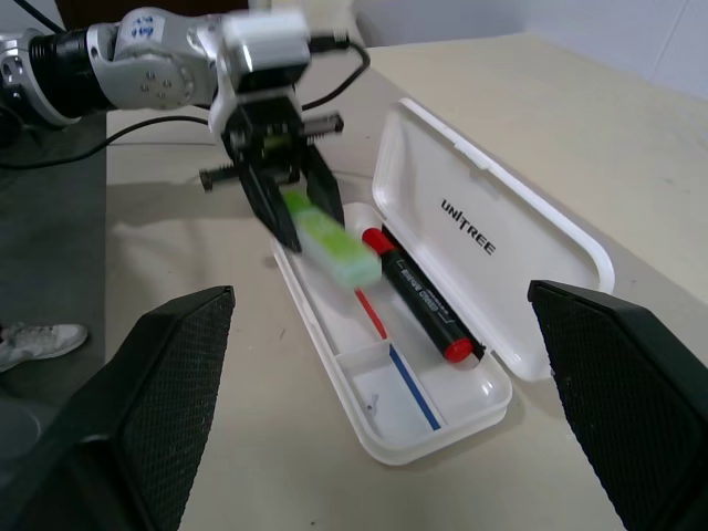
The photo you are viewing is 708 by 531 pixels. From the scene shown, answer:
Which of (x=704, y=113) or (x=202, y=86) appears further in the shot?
(x=704, y=113)

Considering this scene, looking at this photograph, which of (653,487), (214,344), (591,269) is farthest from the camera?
(591,269)

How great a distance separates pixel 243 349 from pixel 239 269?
0.072 meters

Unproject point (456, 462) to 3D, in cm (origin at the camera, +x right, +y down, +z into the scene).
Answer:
(5.6, 10.2, 22.3)

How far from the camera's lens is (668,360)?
63 millimetres

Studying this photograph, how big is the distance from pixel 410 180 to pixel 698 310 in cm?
23.8

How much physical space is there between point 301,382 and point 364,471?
65 mm

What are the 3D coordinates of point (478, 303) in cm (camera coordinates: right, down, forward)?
(8.6, 2.6, 28.7)

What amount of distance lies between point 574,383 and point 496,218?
0.183 metres

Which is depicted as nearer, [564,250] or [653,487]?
[653,487]

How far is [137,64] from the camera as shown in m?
0.288

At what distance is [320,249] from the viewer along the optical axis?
0.862 ft

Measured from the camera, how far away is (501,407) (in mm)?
238

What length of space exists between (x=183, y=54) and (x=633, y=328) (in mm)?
308

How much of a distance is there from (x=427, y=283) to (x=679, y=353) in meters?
0.226

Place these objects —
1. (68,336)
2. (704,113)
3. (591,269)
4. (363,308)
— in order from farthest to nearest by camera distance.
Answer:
(68,336) → (704,113) → (363,308) → (591,269)

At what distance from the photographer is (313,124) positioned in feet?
0.992

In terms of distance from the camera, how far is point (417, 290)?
0.938 ft

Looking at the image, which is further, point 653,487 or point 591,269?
point 591,269

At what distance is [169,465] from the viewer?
66 millimetres

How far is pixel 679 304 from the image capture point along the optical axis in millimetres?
329

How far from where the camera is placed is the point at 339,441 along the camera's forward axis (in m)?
0.233

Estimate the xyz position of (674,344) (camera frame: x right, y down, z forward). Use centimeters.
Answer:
(5.0, 1.2, 6.6)
